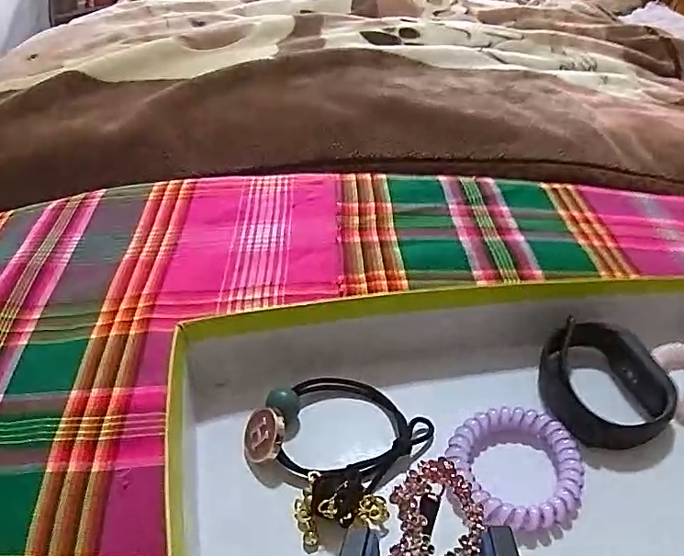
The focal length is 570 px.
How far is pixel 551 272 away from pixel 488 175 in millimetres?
398

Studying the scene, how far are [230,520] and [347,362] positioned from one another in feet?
0.265

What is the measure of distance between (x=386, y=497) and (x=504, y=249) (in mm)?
180

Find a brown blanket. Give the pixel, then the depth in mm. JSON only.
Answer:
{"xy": [348, 104], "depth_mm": 698}

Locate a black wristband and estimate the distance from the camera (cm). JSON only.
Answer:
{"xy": [605, 384], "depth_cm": 22.7}

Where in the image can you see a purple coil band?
(515,467)

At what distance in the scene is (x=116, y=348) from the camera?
0.247 meters

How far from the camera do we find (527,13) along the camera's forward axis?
124.9cm

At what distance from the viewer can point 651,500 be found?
177mm

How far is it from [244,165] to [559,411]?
0.509 metres

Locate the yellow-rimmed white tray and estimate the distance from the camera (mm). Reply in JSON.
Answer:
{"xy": [183, 453], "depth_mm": 173}

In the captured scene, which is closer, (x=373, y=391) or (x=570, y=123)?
(x=373, y=391)

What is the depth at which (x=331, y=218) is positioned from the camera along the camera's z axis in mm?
338

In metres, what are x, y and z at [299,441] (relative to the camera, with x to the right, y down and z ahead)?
(-0.016, 0.060, 0.202)

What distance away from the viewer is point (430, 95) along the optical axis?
0.741 m

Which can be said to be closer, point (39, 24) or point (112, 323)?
point (112, 323)

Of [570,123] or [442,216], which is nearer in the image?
[442,216]

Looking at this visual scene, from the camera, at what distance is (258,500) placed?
18.2 cm

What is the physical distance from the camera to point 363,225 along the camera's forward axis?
331mm

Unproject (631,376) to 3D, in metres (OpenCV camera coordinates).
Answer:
(0.125, 0.039, 0.220)

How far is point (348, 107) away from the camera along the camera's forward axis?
2.271 feet
